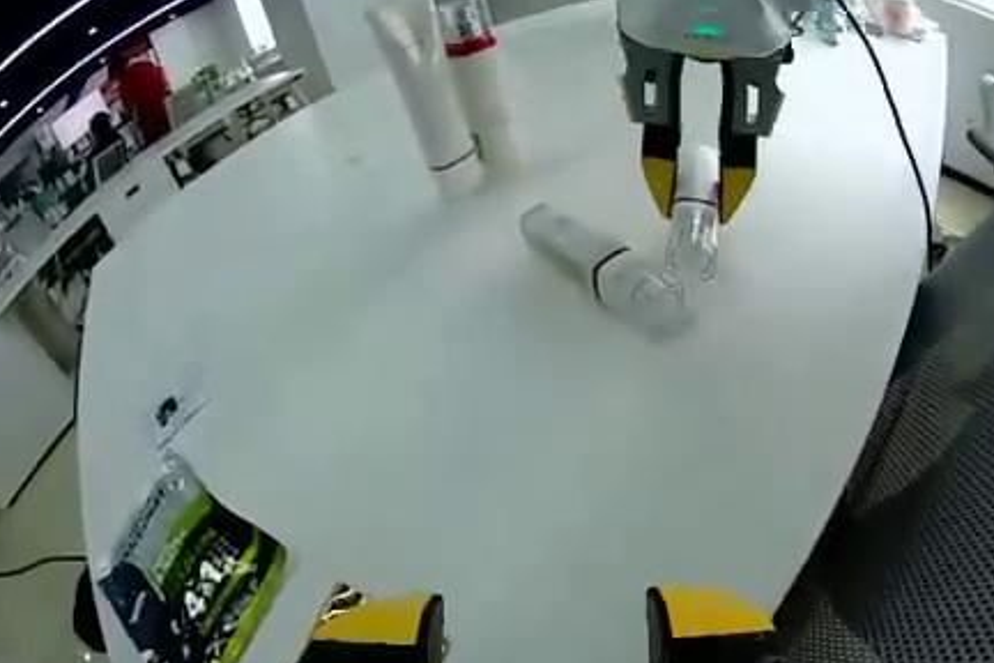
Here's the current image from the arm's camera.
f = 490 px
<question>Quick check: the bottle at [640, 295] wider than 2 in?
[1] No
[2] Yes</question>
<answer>1</answer>
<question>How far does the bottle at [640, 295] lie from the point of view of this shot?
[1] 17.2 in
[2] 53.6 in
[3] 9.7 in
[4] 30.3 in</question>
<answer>3</answer>
